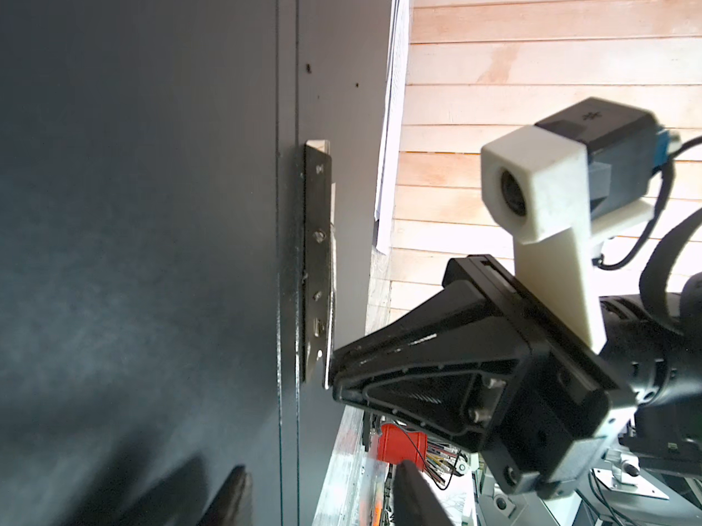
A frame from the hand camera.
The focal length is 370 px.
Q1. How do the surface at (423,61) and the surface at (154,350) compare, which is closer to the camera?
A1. the surface at (154,350)

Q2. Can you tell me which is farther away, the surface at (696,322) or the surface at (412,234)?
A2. the surface at (412,234)

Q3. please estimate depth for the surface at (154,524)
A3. ~0.07 meters

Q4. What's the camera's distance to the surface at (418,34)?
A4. ~0.73 meters

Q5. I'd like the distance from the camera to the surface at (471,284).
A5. ~0.19 meters

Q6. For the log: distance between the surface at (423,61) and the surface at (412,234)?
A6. ~0.33 meters

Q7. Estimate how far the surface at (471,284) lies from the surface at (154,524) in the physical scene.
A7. ~0.16 meters

